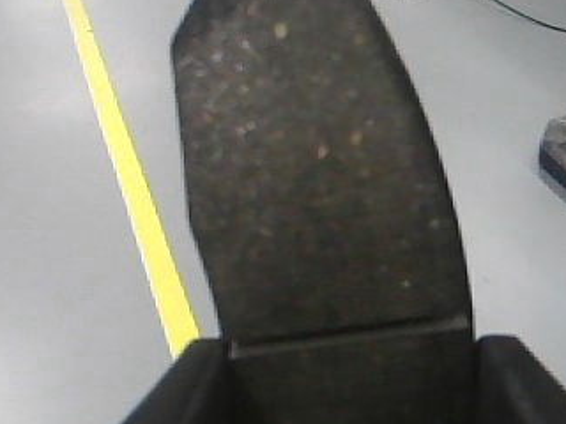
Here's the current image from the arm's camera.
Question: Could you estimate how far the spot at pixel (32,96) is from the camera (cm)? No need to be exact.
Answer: 228

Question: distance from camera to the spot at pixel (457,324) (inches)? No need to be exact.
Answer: 4

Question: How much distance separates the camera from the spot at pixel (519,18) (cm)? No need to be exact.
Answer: 238

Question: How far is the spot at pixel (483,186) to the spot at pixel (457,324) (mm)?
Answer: 1738

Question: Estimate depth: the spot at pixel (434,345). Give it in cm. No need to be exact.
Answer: 11

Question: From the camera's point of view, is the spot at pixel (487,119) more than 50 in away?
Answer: Yes.

